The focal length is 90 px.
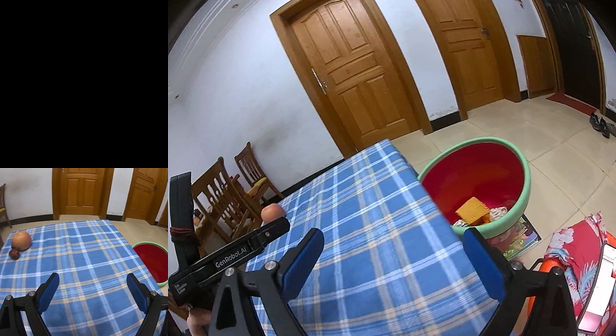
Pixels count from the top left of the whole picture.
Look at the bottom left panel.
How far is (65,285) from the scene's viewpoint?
0.22 m

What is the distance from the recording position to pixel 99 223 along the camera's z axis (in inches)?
17.63

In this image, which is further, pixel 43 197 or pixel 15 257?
pixel 43 197

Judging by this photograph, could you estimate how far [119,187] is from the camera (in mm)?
1251

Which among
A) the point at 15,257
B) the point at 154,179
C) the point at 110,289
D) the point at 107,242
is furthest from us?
the point at 154,179

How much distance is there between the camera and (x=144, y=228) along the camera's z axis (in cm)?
167.7

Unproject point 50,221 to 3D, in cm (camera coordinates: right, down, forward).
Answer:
(-64.2, -55.5, 161.3)

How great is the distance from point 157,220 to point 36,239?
103.09 inches

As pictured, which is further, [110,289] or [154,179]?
[154,179]

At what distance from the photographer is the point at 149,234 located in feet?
4.93

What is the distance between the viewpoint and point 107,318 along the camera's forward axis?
167 millimetres

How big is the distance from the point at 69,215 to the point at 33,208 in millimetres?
757

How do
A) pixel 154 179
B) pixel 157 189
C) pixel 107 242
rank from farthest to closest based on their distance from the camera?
pixel 157 189 > pixel 154 179 > pixel 107 242

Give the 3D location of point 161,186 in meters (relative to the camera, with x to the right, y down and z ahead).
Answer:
(1.690, -1.467, 1.159)

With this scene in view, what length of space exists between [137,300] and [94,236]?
1.042 feet

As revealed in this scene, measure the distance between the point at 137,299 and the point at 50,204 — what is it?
1.72m

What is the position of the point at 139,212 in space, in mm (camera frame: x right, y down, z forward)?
(1339, -956, 1851)

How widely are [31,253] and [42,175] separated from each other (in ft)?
4.87

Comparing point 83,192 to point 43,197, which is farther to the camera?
point 83,192

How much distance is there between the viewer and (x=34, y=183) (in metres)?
1.08

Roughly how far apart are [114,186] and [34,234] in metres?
1.52

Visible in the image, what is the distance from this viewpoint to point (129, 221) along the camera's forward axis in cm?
179.1

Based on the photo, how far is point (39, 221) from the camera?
161.0 cm
